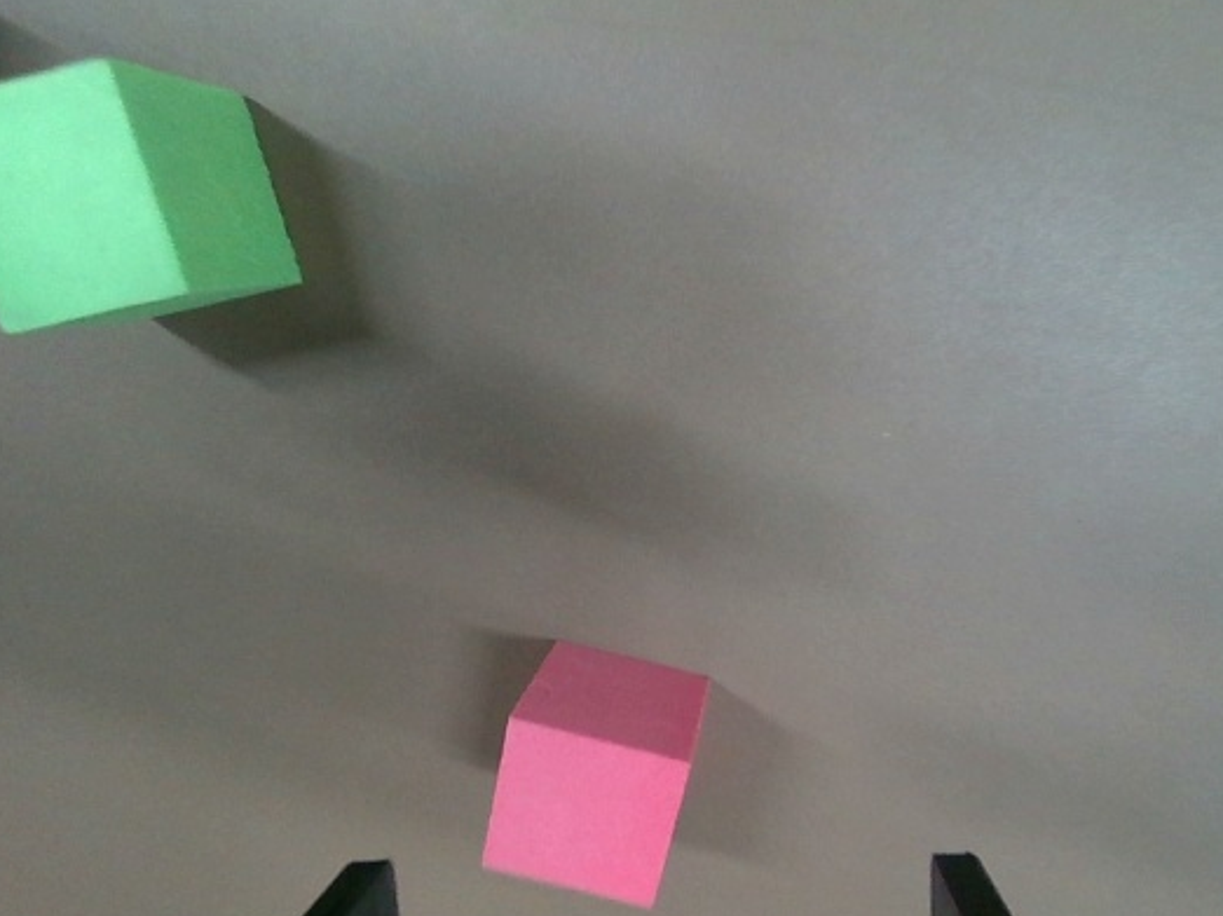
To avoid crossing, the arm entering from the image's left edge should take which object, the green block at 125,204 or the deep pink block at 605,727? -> The green block.
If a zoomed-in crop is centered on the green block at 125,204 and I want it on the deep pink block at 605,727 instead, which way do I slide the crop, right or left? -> Right.
